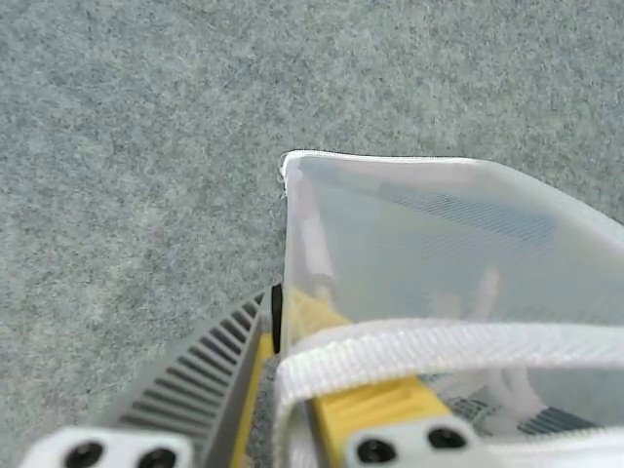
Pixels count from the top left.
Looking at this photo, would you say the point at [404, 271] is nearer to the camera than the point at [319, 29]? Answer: yes
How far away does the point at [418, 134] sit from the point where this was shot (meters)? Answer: about 0.292 m
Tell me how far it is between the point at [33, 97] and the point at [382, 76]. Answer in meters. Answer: about 0.205 m
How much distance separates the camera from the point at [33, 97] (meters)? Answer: about 0.241 m
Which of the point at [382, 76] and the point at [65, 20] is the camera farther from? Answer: the point at [382, 76]
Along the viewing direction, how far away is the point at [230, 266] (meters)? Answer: about 0.262 m
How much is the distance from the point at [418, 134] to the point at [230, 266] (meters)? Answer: about 0.150 m
